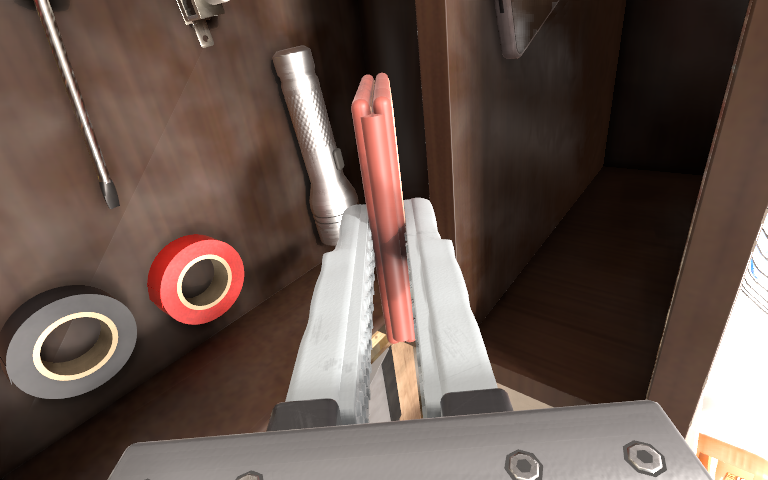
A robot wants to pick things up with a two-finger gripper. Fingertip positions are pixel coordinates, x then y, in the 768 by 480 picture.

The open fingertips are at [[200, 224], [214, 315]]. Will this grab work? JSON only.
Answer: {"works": false, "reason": "blocked"}

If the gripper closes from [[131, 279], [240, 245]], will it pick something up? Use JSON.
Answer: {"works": true}

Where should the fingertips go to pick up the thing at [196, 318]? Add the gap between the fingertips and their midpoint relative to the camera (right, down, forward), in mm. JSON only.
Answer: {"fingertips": [[127, 283], [247, 259]], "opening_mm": 88, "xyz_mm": [-138, 22, 296]}

